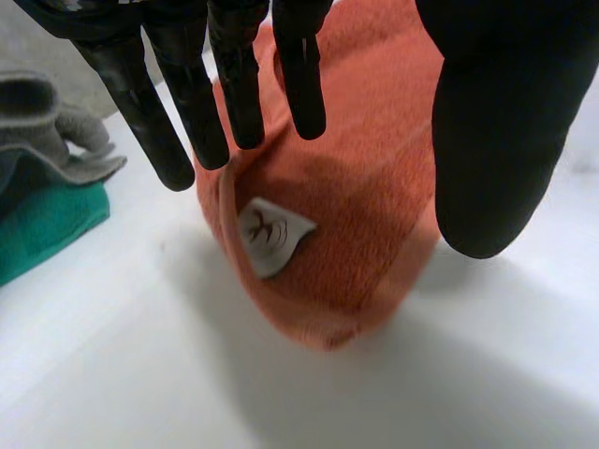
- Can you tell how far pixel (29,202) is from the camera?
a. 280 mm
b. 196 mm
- a.
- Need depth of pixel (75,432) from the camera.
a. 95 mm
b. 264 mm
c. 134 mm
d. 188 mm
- c.
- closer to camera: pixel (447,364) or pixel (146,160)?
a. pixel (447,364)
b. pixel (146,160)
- a.
